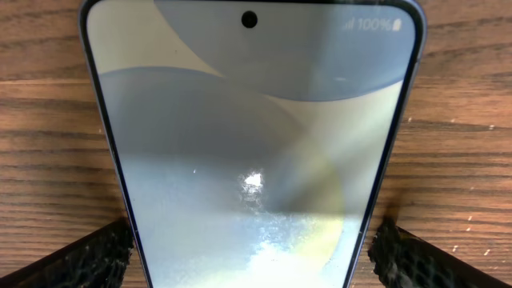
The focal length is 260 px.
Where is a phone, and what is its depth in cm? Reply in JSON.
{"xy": [249, 161], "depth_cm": 7.6}
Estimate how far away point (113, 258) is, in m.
0.086
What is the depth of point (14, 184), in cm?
8.6
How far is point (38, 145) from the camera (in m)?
0.079
